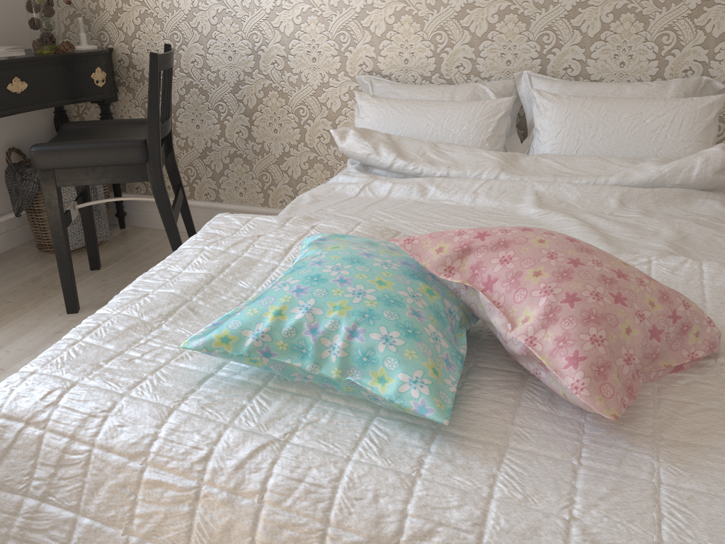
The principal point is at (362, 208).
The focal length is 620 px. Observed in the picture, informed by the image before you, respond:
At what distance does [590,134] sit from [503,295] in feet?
3.87

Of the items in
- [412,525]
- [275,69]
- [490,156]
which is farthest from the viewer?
[275,69]

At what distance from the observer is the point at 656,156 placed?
5.87 feet

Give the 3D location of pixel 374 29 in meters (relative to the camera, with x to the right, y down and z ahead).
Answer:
(0.04, -0.67, 2.32)

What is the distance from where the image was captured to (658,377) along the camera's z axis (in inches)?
33.4

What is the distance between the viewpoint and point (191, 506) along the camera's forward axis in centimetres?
73

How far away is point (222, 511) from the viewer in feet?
2.34

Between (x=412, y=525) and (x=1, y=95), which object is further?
(x=1, y=95)

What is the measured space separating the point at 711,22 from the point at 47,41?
2414 millimetres

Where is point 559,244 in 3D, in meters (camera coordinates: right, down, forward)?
(0.28, 0.05, 0.88)

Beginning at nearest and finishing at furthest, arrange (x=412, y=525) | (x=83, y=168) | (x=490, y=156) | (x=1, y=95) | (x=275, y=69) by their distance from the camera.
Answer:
(x=412, y=525) < (x=490, y=156) < (x=83, y=168) < (x=1, y=95) < (x=275, y=69)

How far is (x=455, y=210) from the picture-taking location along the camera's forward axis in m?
1.61

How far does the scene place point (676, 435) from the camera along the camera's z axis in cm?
74

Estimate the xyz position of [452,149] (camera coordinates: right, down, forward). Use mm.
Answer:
(272, -178, 1880)

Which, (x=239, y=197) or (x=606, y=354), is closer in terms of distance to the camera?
(x=606, y=354)

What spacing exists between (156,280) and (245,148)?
1.56 metres

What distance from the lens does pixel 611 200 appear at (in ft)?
5.20

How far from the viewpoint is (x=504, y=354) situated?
36.6 inches

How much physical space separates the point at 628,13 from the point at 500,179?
79 centimetres

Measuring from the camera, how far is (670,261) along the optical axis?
3.67ft

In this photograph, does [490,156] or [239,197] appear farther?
[239,197]

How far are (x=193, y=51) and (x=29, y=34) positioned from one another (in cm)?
64

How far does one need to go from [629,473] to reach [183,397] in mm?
548
